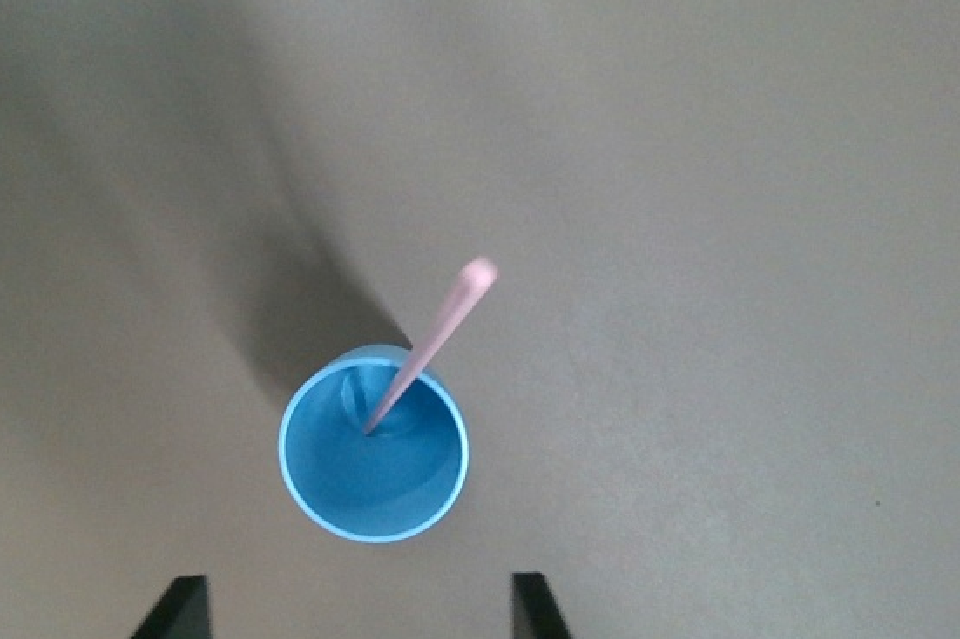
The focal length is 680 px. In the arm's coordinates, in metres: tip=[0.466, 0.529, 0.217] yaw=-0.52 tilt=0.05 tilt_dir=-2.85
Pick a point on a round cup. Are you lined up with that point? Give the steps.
Round cup: pixel (380, 486)
Going straight down, the gripper lands at: (397, 399)
Error right in the image ≈ -0.007 m
Error up in the image ≈ -0.032 m
Image right, in the arm's axes = (cos(yaw), sin(yaw)) = (cos(-0.52), sin(-0.52)) = (0.868, -0.497)
Image up, in the arm's axes = (-sin(yaw), cos(yaw)) = (0.497, 0.868)
Move = error right × image right + error up × image up = -0.007 × (0.868, -0.497) + (-0.032) × (0.497, 0.868) = (-0.022, -0.024) m
New position = tip + move = (0.466, 0.529) + (-0.022, -0.024) = (0.444, 0.505) m
Length of the move = √((-0.022)² + (-0.024)²) = 0.033 m
Lined up (within 0.02 m)? 0.033 ≥ 0.02, so no
